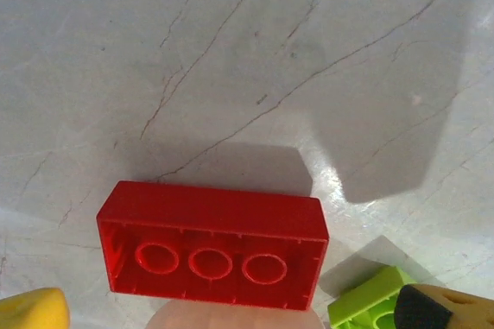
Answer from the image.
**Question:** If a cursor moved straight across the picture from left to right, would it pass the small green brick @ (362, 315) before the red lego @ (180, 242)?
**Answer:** No.

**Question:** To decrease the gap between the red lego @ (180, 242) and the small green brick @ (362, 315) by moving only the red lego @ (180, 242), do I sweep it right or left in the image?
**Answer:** Right.

